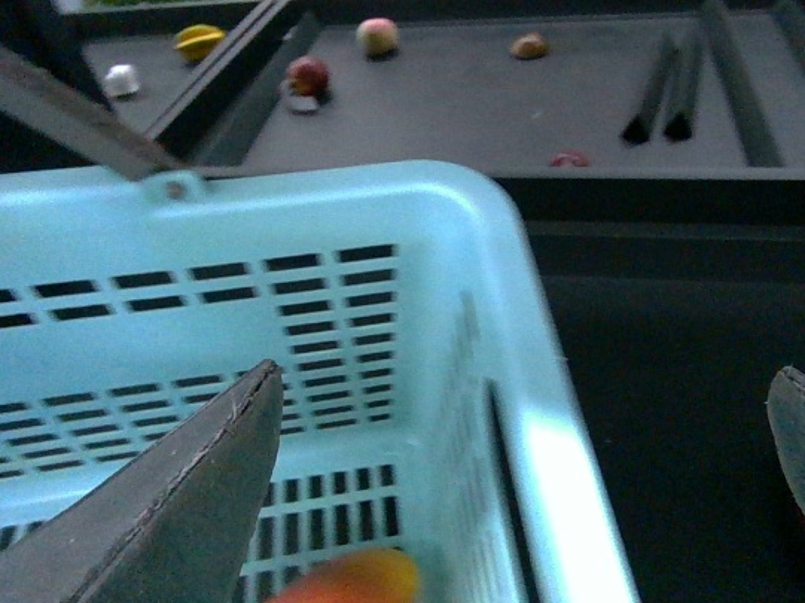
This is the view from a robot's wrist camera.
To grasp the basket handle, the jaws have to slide left.
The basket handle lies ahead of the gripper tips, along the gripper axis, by twelve centimetres.
